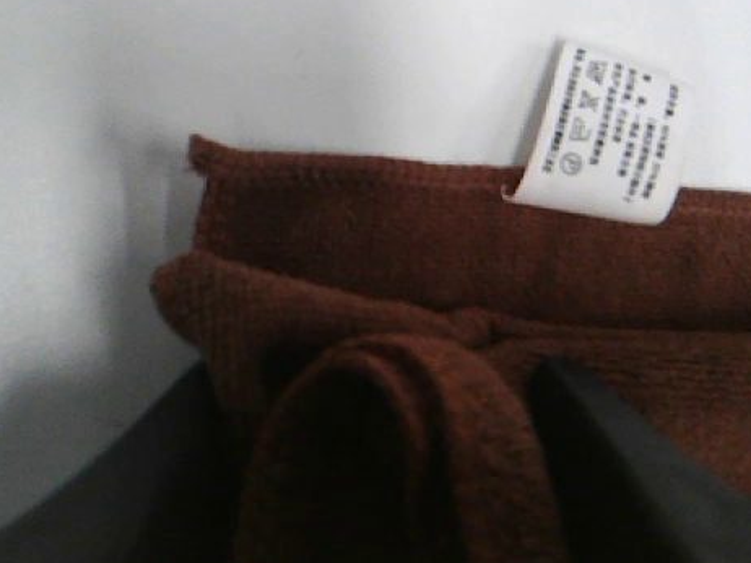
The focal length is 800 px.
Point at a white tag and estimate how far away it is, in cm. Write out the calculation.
Position in the image: (605, 160)
Opposite edges: (544, 121), (682, 169)
Span in the image = √((682 - 544)² + (169 - 121)²) = 146 px
Actual span ≈ 2.6 cm
Depth = focal length · actual span / span in the image = 800 · 2.6 / 146 = 14.2 cm
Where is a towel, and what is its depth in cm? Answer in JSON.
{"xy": [374, 308], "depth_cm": 11.1}
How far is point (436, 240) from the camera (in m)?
0.13
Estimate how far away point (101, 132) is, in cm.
12.3
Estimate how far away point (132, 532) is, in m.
0.07
